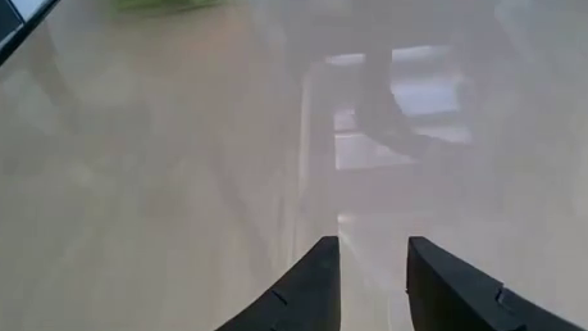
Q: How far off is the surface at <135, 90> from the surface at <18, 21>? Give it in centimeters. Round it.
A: Approximately 21 centimeters.
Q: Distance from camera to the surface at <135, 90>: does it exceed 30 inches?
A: No.
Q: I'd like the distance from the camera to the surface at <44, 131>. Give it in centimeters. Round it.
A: Approximately 33 centimeters.
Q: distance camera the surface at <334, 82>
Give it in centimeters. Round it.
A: Approximately 31 centimeters.
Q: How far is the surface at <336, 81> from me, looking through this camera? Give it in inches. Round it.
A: Approximately 12 inches.
